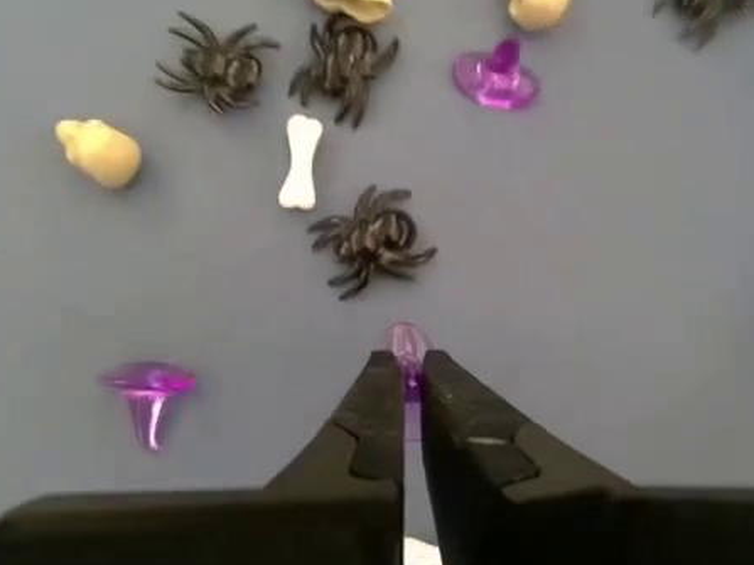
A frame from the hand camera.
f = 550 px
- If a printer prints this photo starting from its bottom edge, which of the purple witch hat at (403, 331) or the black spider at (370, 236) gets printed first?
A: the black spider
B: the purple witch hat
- B: the purple witch hat
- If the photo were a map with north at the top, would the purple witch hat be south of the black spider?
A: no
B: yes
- B: yes
